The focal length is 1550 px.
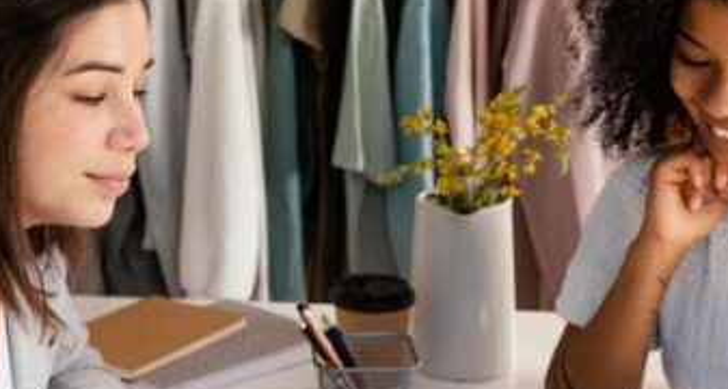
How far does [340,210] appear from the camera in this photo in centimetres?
269

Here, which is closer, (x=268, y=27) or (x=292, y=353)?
(x=292, y=353)

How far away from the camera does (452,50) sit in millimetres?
2512

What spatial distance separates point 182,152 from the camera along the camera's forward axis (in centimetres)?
264

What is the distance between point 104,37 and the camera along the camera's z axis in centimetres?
120

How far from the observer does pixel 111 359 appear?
5.47 ft

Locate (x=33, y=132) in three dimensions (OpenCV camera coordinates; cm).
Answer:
(-26, -5, 119)

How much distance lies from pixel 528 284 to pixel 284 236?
423 millimetres

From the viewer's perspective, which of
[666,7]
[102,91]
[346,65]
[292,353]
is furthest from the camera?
[346,65]

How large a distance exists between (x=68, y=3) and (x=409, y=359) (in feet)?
1.62

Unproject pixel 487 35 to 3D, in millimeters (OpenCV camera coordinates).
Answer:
(200, -259, 2570)

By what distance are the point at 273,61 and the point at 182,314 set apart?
889 mm

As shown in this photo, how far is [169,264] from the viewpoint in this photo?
2649mm

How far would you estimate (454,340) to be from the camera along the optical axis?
5.36 ft

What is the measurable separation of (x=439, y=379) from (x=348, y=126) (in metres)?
0.92

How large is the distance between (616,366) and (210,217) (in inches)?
47.6

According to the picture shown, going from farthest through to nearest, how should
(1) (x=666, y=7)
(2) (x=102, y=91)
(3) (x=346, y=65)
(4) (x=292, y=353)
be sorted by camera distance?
(3) (x=346, y=65), (4) (x=292, y=353), (1) (x=666, y=7), (2) (x=102, y=91)

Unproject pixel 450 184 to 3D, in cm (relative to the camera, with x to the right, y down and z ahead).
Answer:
(9, -1, 162)

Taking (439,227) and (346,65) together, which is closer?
(439,227)

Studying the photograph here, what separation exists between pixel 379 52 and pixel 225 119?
10.6 inches

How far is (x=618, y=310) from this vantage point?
4.83 ft

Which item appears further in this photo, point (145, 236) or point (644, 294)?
point (145, 236)

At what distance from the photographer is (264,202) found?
8.56ft
